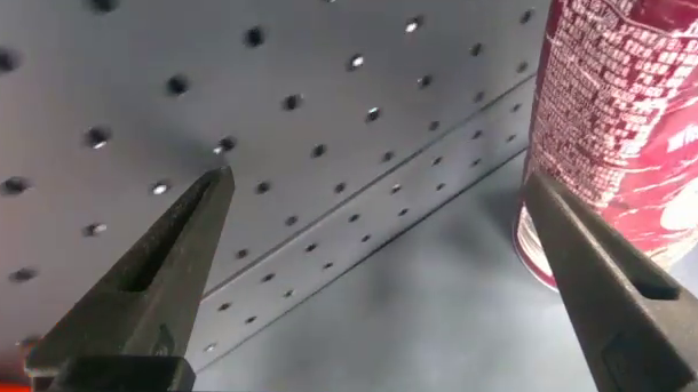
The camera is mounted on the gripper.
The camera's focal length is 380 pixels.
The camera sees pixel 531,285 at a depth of 0.185 m.
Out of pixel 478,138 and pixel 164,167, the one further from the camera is pixel 478,138.
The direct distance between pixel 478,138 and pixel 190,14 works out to 0.147 m.
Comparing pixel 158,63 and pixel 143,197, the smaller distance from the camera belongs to pixel 158,63.
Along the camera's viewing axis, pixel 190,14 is 0.092 m out.
